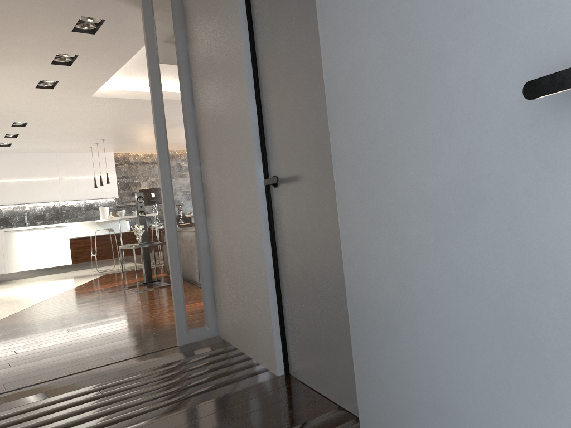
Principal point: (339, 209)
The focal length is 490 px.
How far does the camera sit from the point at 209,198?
10.7 feet

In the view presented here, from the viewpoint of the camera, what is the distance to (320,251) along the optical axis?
2024mm

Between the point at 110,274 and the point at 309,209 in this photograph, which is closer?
the point at 309,209

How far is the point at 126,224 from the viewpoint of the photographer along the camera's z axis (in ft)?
35.9

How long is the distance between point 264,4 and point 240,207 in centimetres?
105

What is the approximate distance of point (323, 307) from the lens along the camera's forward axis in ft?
6.72

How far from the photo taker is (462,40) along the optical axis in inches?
35.7

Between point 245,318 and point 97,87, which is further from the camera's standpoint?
point 97,87

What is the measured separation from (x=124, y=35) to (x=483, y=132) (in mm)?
4312

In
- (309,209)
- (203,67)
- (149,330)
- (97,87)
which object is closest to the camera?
(309,209)

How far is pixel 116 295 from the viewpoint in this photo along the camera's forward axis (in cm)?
590

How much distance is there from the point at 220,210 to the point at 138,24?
2113 mm

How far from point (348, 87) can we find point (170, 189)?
7.56 ft

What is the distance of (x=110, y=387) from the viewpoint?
100 inches

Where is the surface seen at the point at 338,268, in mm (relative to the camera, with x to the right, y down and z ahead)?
(-3, 230, 1901)

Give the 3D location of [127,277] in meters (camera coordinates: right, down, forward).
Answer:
(-3.39, 1.09, 7.87)

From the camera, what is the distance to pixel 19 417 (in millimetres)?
2255

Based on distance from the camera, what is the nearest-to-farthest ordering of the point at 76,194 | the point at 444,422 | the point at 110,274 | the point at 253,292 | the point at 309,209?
the point at 444,422 < the point at 309,209 < the point at 253,292 < the point at 110,274 < the point at 76,194

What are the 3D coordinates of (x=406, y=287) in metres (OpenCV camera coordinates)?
(0.15, 0.18, 1.13)

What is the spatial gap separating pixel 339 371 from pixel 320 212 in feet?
2.13

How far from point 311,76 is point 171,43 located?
182 cm

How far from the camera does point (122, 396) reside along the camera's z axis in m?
2.39

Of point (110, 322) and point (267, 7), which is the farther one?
point (110, 322)
